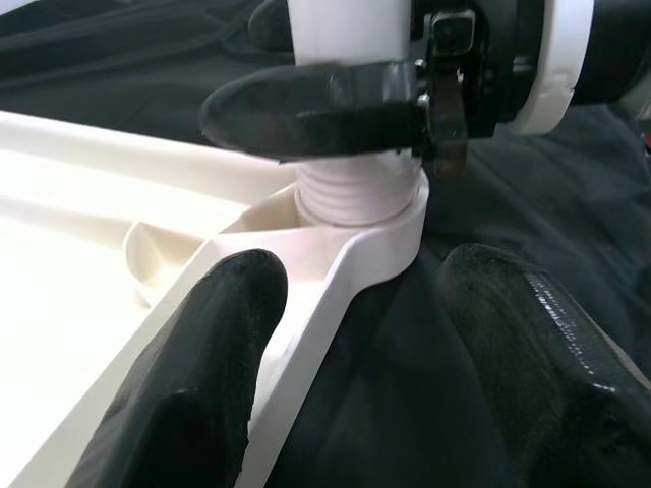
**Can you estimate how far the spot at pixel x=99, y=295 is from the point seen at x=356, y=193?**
Approximately 123 mm

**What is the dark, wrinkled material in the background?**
Black fabric

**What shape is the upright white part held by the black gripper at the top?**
Cylindrical

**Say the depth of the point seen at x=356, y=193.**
Approximately 144 mm

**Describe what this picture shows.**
Black gripper fingers are in front of a white plastic piece with a raised rim, while another black gripper holds a white part at its rounded corner, over dark fabric.

